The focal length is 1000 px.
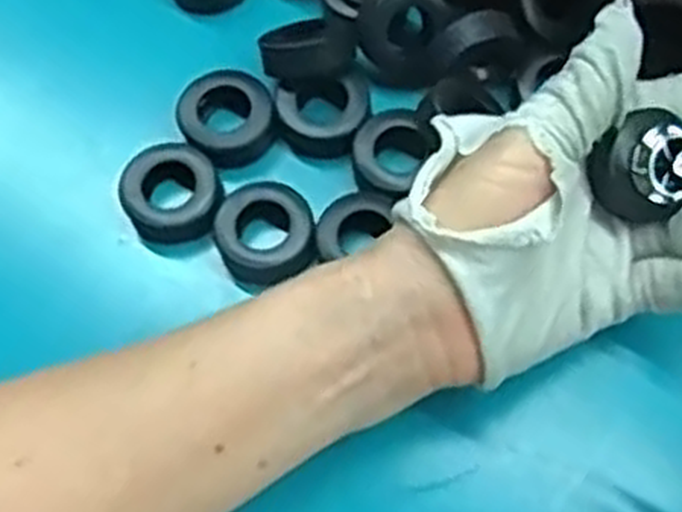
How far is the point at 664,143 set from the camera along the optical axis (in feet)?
1.048

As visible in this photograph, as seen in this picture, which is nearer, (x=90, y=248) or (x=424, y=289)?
(x=424, y=289)

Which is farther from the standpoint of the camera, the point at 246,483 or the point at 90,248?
the point at 90,248

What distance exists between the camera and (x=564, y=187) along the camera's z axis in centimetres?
30.6

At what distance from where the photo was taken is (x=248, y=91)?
403mm

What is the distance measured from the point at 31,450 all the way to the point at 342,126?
0.166 meters

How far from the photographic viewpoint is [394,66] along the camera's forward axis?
408 millimetres

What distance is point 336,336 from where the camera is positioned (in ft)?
1.025

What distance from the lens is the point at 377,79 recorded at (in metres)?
0.414

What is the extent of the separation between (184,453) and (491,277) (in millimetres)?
108

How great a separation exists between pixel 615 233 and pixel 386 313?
0.093 metres

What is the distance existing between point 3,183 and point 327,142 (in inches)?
5.17

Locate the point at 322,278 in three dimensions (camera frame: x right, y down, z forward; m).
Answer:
(-0.006, 0.007, 0.320)

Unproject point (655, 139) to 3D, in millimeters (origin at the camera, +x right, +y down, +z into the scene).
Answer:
(103, -38, 322)

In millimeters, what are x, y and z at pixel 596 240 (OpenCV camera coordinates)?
(88, -5, 341)

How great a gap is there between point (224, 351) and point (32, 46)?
194 mm

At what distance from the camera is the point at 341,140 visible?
39.5 centimetres

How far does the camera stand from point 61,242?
40.4 cm

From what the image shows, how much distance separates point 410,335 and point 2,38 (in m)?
0.237

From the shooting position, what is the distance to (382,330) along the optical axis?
0.312 m
